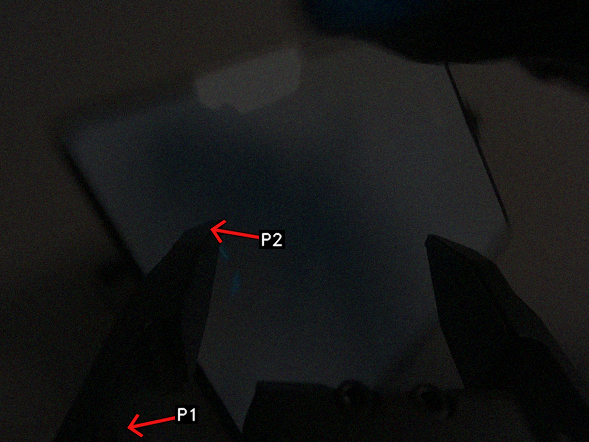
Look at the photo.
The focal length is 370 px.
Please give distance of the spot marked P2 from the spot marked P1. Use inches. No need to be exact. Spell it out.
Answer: Two inches.
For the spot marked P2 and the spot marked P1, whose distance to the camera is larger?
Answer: The spot marked P2.
